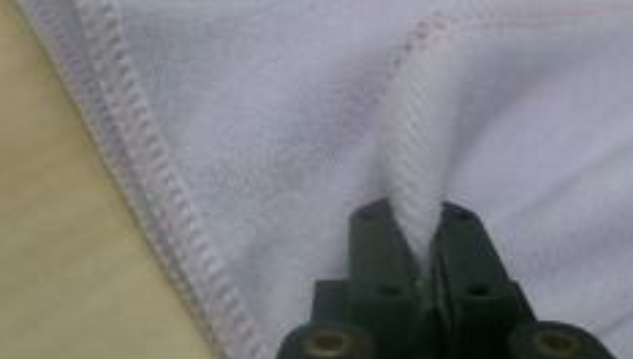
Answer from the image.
Along the camera's viewing axis, the spot at pixel <129, 44> is 0.122 m out.
The z-distance from the camera to the spot at pixel <283, 148> is 0.128 m.
The distance separating the spot at pixel <39, 161> and the spot at pixel <50, 61> is roughly 0.021 m.
The direct distance between the spot at pixel <283, 148> and the spot at pixel <555, 194> works out to 0.068 m.
